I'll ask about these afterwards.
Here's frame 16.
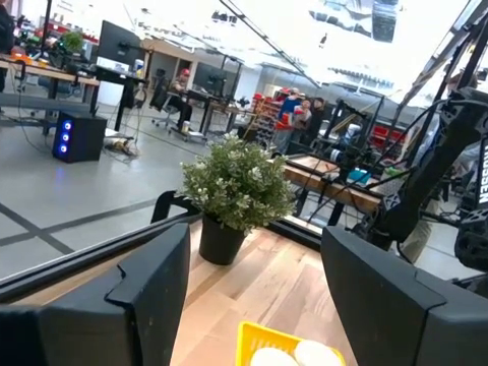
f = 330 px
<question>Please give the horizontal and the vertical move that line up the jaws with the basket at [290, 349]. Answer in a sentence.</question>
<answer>Move 5.0 cm to the right and 21.9 cm down.</answer>
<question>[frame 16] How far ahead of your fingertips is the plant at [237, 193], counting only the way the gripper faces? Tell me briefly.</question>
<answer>Looks like 37.0 cm.</answer>
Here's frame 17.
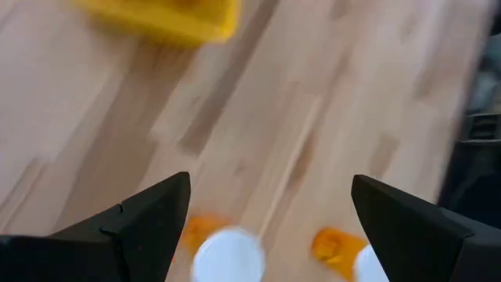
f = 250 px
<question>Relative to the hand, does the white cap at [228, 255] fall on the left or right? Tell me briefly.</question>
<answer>Left, no doubt.</answer>
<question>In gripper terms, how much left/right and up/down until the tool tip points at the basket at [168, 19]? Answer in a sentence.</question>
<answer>I'd say 6.2 cm to the left and 7.4 cm up.</answer>
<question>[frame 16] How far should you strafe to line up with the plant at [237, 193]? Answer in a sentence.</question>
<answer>My estimate is 0.2 cm to the left.</answer>
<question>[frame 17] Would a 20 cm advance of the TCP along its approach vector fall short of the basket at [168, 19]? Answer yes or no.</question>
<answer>no</answer>
